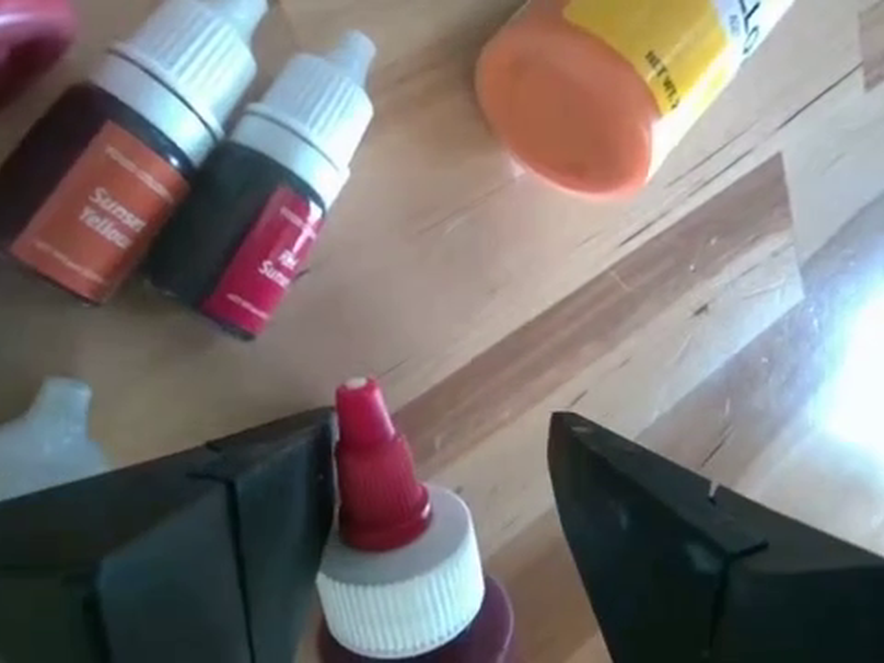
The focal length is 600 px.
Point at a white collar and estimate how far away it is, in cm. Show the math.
Location: (406, 603)
Edges: (328, 625), (476, 543)
Apparent size = sqrt((476 - 328)**2 + (625 - 543)**2) = 169 px
Physical size ~ 2.4 cm
Depth = focal length * physical size / apparent size = 600 * 2.4 / 169 = 8.5 cm
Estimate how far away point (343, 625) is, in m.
0.083
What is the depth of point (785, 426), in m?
0.150
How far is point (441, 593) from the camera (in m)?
0.081
